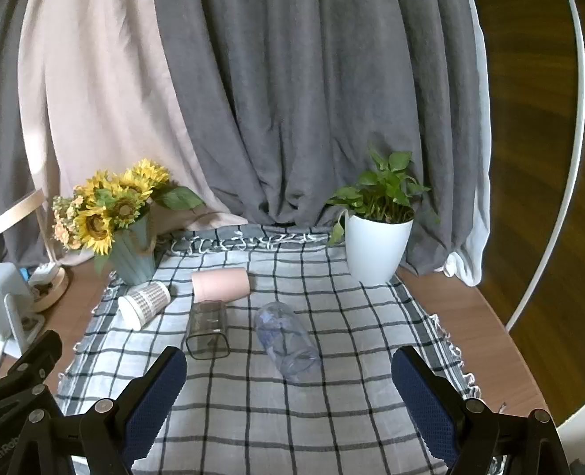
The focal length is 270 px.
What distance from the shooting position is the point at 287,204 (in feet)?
2.320

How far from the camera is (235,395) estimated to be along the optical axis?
338 millimetres

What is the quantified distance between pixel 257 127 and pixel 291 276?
0.333 meters

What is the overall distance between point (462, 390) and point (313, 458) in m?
0.253

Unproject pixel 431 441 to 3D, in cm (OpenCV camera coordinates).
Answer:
(4.6, 6.4, 6.1)

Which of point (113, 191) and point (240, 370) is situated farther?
point (113, 191)

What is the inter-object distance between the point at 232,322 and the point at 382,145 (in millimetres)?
467

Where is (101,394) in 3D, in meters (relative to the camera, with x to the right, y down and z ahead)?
(-0.318, 0.246, 0.310)

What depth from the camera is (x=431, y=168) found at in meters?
0.493

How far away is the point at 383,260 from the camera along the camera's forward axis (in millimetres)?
517

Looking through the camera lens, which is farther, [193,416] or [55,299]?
[55,299]

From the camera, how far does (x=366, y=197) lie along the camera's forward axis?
1.632 ft

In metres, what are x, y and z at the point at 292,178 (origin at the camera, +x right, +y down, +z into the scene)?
(0.001, -0.134, 0.602)

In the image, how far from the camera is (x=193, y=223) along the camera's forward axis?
27.74 inches

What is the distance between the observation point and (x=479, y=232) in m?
0.514

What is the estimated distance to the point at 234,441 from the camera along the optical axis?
27.5 cm

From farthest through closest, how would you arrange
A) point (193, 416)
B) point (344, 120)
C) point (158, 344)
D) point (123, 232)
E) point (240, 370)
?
1. point (344, 120)
2. point (123, 232)
3. point (158, 344)
4. point (240, 370)
5. point (193, 416)

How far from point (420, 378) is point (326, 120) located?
0.545 meters

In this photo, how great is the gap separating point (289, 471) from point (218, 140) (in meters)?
0.615

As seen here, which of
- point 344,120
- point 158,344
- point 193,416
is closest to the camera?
point 193,416

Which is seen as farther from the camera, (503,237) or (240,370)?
(503,237)

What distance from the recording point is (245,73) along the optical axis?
1.588ft
